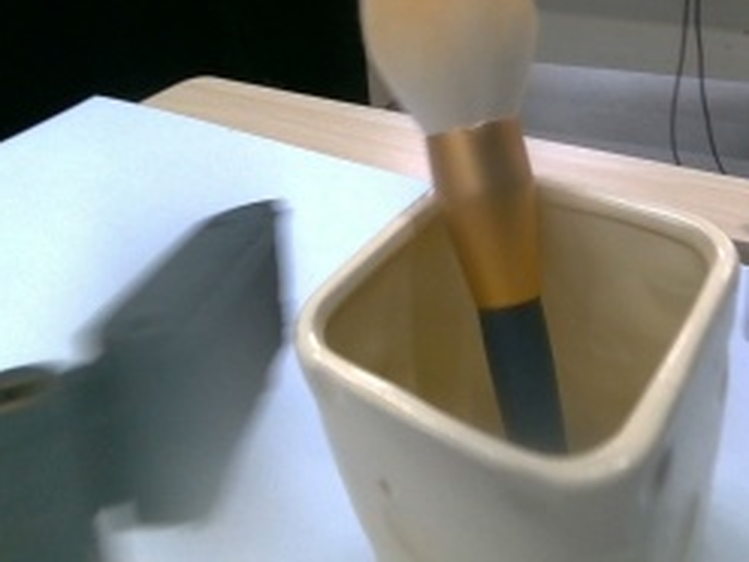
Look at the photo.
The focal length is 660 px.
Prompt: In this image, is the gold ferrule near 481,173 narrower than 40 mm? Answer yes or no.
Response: Yes

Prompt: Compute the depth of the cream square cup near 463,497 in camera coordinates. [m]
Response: The cream square cup near 463,497 appears at a camera distance of 0.12 m.

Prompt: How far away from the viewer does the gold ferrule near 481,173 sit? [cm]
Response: The gold ferrule near 481,173 appears at a camera distance of 16 cm.

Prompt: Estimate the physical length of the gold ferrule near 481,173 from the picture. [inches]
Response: Judging from the image, the gold ferrule near 481,173 is about 2 in long.

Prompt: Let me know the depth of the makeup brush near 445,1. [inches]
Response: The range from the camera to the makeup brush near 445,1 is 6 in.

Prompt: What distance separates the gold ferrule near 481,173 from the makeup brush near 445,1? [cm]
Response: Going straight from the gold ferrule near 481,173 to the makeup brush near 445,1 covers 4 cm.

